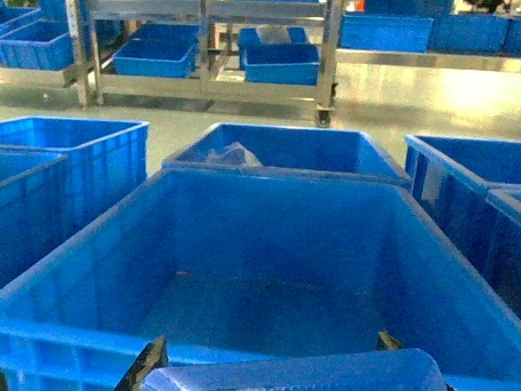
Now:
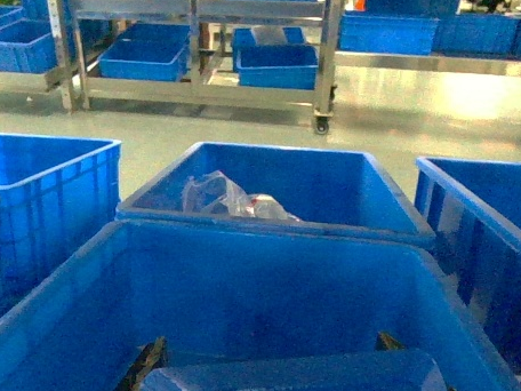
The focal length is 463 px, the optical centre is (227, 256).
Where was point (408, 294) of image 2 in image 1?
[390, 220]
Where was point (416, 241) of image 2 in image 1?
[396, 182]
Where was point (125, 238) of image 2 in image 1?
[170, 181]
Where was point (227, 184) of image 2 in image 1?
[245, 154]
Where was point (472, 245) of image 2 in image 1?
[447, 197]
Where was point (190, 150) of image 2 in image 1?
[210, 128]
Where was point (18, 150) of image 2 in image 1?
[58, 131]
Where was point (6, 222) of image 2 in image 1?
[69, 177]
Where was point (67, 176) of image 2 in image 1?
[110, 147]
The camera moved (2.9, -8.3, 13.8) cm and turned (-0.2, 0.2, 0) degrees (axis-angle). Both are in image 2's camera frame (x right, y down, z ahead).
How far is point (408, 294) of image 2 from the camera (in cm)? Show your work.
In image 1: (390, 220)
Lens distortion: small
Without the rotation = (390, 220) rotated by (0.2, -0.2, 0) degrees = (388, 218)
Parallax in y = 218 - 294 = -76 px
Pixels from centre = 218 - 256 = -38 px
Depth = (focal length * move down - pixels from centre * move ahead) / parallax = (463 * (-8.3) - (-38) * 13.8) / (-76) = (-3842.9 - (-524.4)) / (-76) = -3318.5 / (-76) = 43.7 cm
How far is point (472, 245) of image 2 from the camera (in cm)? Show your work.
In image 1: (447, 197)
Lens distortion: small
Without the rotation = (447, 197) rotated by (0.2, -0.2, 0) degrees = (445, 195)
Parallax in y = 195 - 245 = -50 px
Pixels from centre = 195 - 256 = -61 px
Depth = (focal length * move down - pixels from centre * move ahead) / parallax = (463 * (-8.3) - (-61) * 13.8) / (-50) = (-3842.9 - (-841.8)) / (-50) = -3001.1 / (-50) = 60.0 cm
